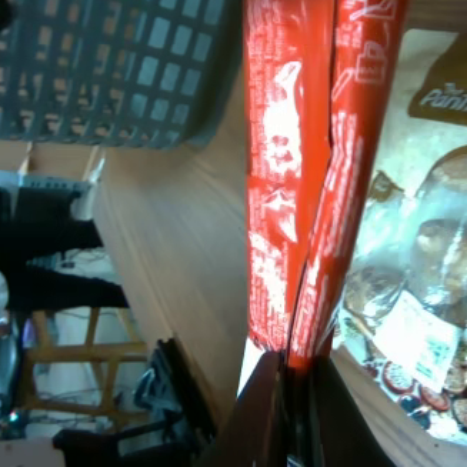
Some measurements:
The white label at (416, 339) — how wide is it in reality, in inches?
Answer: 2 in
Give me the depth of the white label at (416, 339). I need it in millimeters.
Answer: 260 mm
